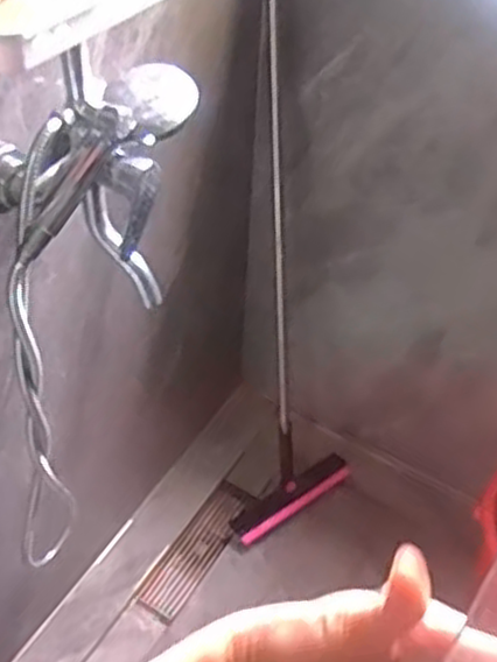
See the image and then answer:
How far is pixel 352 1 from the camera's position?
3.623 feet

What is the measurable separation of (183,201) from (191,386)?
43.3 cm

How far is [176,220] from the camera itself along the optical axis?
47.94 inches

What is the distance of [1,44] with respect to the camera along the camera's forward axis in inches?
24.48

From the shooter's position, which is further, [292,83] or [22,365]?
[292,83]

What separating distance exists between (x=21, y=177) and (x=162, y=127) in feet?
0.50

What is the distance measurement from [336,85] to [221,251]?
0.33 m

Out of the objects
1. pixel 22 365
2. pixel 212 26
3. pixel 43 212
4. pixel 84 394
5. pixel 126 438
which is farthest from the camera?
pixel 126 438

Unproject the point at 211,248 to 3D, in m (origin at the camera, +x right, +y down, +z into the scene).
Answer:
(-0.058, -0.132, 1.337)

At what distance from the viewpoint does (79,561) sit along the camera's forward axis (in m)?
1.36

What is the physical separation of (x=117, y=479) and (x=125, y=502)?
0.236ft

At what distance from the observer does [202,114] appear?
44.84 inches

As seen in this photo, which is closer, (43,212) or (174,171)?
(43,212)

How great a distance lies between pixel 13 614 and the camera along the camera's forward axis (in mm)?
1229

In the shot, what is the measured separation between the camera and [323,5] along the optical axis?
111.6 centimetres

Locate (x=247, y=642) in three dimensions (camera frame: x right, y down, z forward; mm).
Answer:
(0, 127, 346)

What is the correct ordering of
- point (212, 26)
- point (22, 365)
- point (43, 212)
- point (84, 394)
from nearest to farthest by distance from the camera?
point (43, 212) → point (22, 365) → point (212, 26) → point (84, 394)

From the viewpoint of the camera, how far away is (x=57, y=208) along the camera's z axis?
824 mm

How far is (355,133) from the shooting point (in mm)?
1203

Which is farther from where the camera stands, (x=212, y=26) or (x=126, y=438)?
(x=126, y=438)

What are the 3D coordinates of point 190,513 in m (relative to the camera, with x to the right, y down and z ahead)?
(-0.103, 0.327, 1.519)

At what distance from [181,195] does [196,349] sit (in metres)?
0.37

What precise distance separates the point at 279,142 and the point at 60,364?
46.4cm
